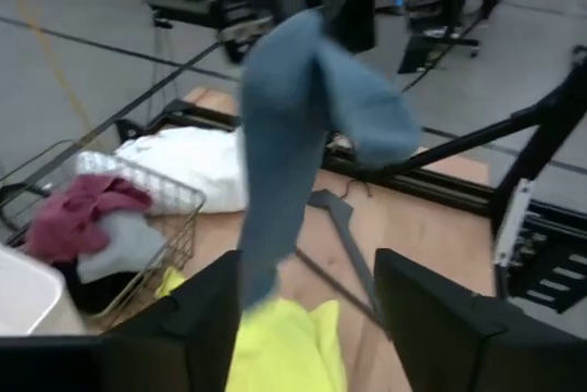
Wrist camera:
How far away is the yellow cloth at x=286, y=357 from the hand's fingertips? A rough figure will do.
around 34cm
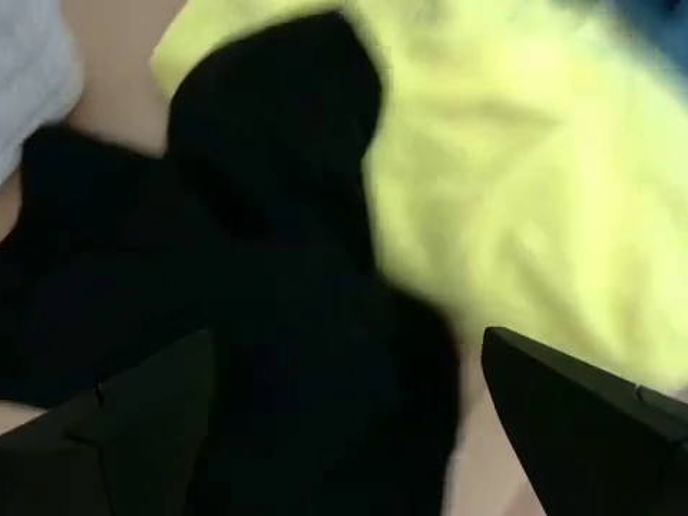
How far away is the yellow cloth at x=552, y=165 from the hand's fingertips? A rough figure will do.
around 11cm
